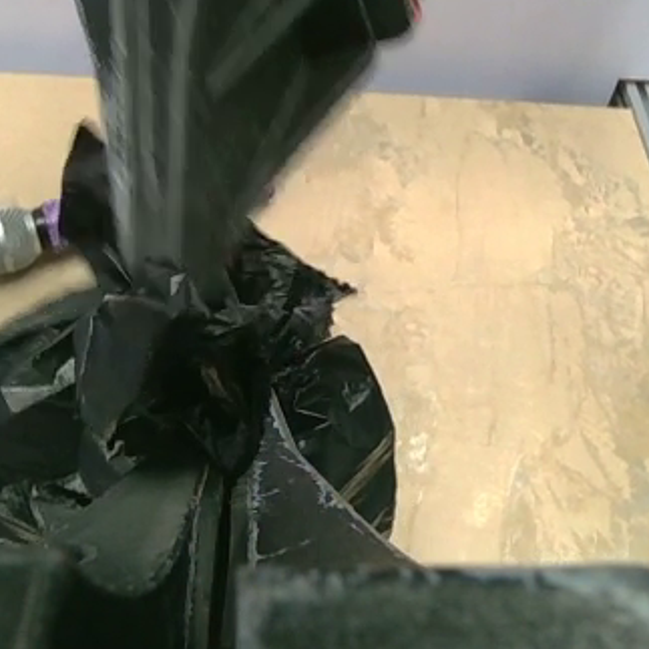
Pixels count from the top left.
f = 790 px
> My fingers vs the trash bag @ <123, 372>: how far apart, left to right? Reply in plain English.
Taken left-right from the claw, the trash bag @ <123, 372> is located 16 mm left.
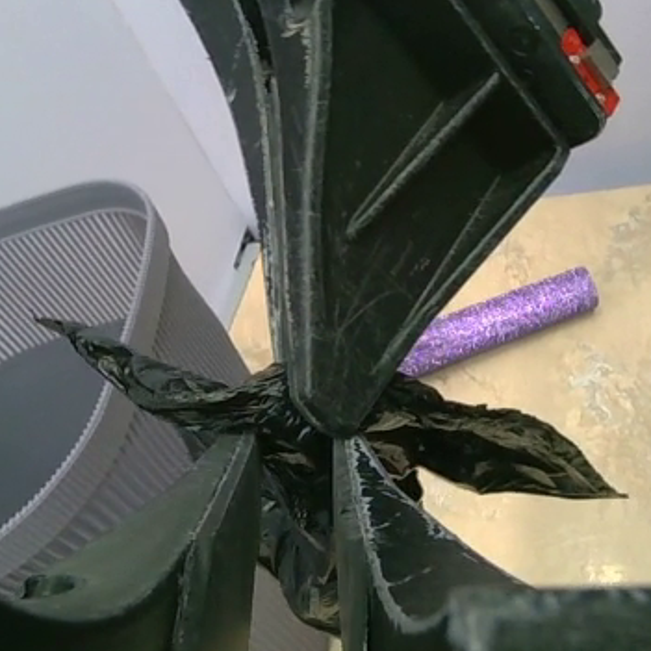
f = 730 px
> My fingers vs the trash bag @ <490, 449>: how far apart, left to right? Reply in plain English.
Taken left-right from the claw, the trash bag @ <490, 449> is located 42 mm right.
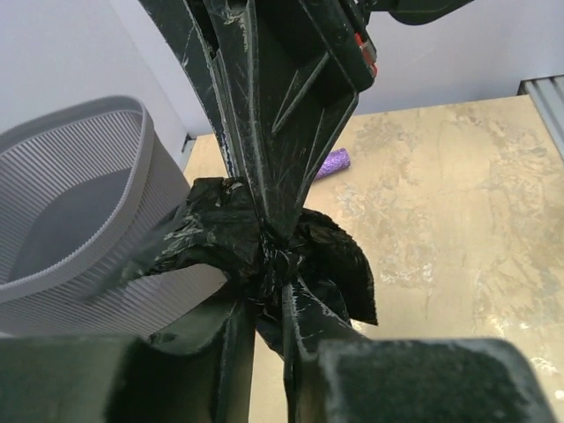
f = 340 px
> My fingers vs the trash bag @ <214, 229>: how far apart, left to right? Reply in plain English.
Taken left-right from the claw, the trash bag @ <214, 229> is located 13 mm left.
